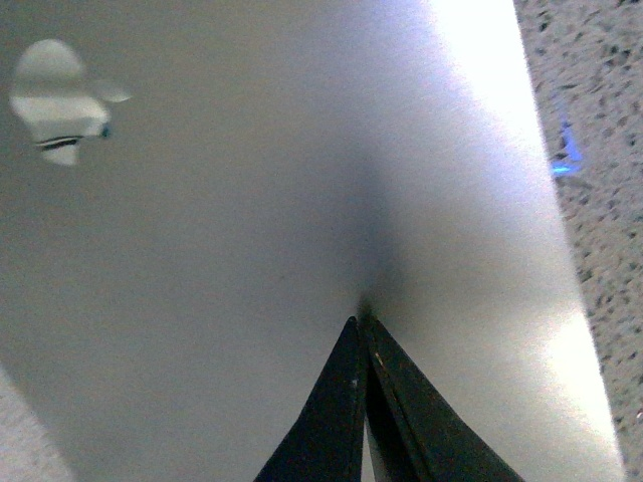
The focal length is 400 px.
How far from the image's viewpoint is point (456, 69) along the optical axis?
76 millimetres

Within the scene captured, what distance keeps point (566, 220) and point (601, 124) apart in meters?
0.020

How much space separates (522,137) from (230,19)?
66mm

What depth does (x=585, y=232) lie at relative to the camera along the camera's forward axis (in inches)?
3.24

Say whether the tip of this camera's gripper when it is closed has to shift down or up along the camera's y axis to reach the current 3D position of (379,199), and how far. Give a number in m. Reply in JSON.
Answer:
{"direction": "up", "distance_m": 0.032}

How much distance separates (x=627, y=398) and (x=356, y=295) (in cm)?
6.4

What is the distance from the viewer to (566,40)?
2.95 inches

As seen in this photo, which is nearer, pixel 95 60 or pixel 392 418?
pixel 392 418

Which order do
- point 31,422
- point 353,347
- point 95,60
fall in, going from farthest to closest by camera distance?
point 31,422
point 95,60
point 353,347

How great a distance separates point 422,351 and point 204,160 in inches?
2.85

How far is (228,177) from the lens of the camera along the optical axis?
0.329 ft

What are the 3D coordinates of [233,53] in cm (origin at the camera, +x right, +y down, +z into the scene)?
(-2.0, -4.3, 8.9)

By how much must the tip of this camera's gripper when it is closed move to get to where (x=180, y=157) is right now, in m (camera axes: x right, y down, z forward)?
(-0.045, -0.044, 0.001)

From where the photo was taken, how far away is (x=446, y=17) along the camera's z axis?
0.073 m

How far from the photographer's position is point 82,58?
0.105 metres

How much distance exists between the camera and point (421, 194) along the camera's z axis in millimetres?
86

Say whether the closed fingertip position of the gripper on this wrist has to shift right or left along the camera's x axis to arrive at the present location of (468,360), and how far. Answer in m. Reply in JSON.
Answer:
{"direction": "right", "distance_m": 0.026}

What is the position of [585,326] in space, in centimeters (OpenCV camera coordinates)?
(5.6, 1.7, 8.5)

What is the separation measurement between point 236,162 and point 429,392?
0.220 ft

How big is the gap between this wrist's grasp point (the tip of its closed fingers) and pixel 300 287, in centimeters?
1.8

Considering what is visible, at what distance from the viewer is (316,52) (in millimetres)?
83

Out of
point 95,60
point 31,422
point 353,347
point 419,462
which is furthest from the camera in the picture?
point 31,422

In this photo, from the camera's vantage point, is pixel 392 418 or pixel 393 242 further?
pixel 393 242

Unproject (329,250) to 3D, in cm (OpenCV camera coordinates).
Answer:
(0.2, 0.1, 9.9)

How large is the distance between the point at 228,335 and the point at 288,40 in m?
0.082

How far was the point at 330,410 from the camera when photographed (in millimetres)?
67
